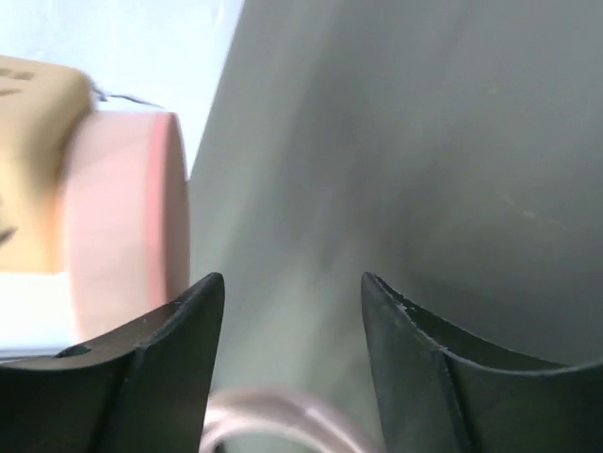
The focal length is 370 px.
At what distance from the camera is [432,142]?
0.473 ft

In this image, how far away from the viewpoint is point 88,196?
0.103 m

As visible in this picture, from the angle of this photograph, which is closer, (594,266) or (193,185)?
(594,266)

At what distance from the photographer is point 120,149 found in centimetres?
10.9

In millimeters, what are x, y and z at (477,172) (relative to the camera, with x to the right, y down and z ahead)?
(61, -20, 126)

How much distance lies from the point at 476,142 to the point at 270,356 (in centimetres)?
17.6

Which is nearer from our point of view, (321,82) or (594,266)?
(594,266)

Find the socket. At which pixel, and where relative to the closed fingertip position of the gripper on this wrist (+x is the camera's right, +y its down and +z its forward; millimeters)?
(122,223), offset (-46, -22, -46)

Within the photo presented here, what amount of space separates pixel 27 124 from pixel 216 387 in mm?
272

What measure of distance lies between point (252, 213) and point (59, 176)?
0.188 metres

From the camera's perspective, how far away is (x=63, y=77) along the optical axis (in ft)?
0.382

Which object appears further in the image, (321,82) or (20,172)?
(321,82)

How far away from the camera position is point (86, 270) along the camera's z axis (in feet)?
0.338

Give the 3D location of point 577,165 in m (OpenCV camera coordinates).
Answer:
(0.076, -0.018, 0.100)

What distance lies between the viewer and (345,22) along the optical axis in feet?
0.680

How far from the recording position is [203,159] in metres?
0.426

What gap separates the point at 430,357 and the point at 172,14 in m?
0.466

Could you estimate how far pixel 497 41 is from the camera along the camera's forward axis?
0.125m
